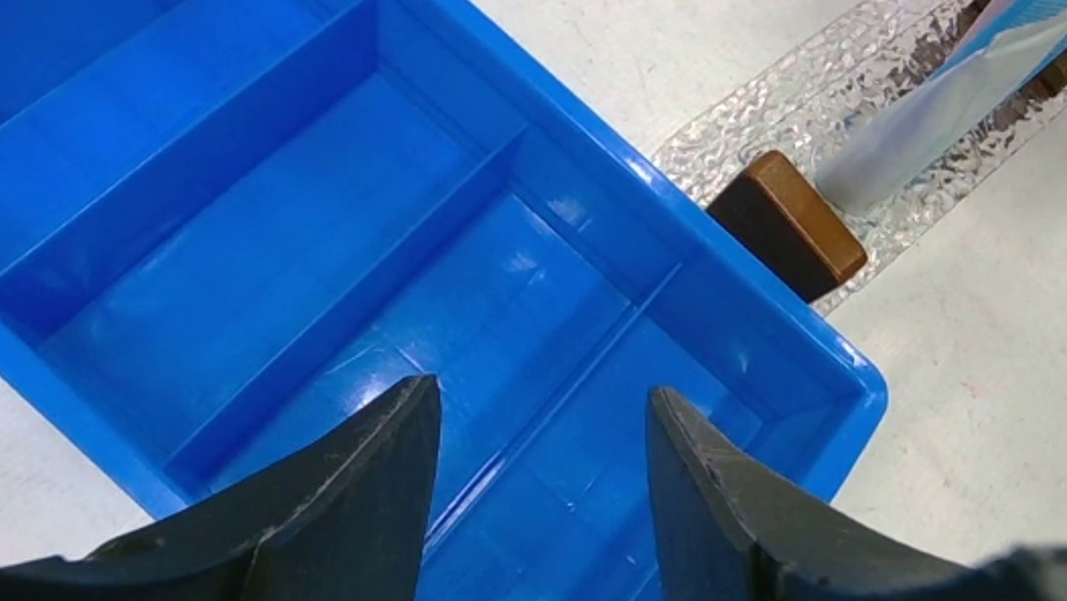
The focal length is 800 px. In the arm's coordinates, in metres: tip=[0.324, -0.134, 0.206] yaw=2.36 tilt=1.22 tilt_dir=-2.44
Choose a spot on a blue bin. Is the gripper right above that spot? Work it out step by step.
Blue bin: pixel (248, 179)
Going straight down, the gripper lands at: (450, 496)
Gap right in the picture ≈ -0.095 m
Gap up in the picture ≈ 0.130 m
Picture right, in the arm's axes = (cos(yaw), sin(yaw)) = (cos(2.36), sin(2.36)) = (-0.710, 0.704)
Picture up, in the arm's axes = (-sin(yaw), cos(yaw)) = (-0.704, -0.710)
Move = gap right × picture right + gap up × picture up = -0.095 × (-0.710, 0.704) + 0.130 × (-0.704, -0.710) = (-0.024, -0.159) m
New position = tip + move = (0.324, -0.134) + (-0.024, -0.159) = (0.300, -0.293) m
Distance to move = √((-0.024)² + (-0.159)²) = 0.161 m
Lined up (within 0.02 m)? 0.161 ≥ 0.02, so no
